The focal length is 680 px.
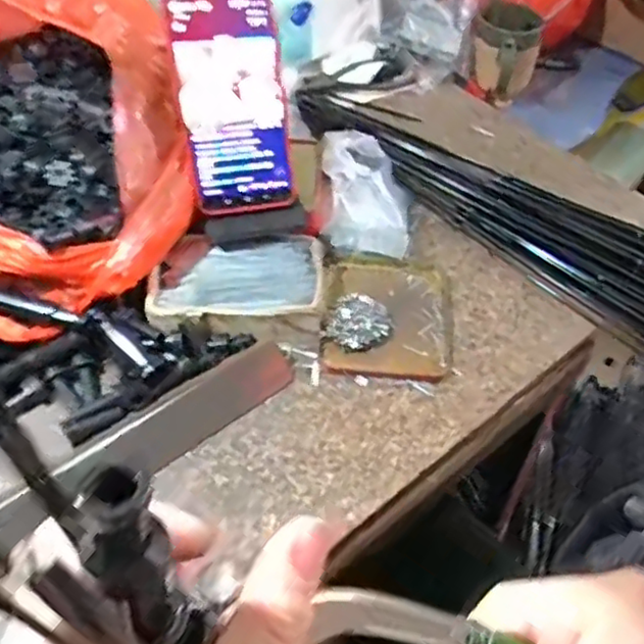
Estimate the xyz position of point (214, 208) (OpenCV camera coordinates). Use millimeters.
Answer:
(-82, -88, 542)

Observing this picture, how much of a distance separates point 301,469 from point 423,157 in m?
0.346

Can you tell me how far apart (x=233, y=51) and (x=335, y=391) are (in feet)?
0.862

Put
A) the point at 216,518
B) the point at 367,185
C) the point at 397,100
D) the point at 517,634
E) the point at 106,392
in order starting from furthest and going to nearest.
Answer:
the point at 397,100 → the point at 367,185 → the point at 106,392 → the point at 216,518 → the point at 517,634

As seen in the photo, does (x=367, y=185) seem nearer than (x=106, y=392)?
No

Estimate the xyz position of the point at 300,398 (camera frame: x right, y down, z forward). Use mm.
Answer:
(-15, 56, 504)

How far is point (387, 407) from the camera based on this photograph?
1.640 ft

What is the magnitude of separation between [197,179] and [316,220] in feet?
0.360

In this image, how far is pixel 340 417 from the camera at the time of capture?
0.496 m

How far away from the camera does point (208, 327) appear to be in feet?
1.704

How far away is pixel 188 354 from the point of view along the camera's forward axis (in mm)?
512

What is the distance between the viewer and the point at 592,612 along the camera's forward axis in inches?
10.06

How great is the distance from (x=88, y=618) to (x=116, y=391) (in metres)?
0.335

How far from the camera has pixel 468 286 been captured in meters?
0.589

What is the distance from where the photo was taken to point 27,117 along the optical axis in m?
0.534

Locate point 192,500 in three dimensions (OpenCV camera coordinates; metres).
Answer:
(-0.082, 0.115, 0.449)

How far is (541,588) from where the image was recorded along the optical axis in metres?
0.265

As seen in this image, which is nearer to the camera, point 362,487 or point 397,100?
point 362,487

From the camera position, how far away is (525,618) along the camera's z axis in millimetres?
254

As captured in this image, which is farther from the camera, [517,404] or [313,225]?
[313,225]

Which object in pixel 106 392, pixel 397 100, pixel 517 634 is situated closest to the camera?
pixel 517 634

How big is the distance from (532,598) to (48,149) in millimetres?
452

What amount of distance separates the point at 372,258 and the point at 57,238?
246mm
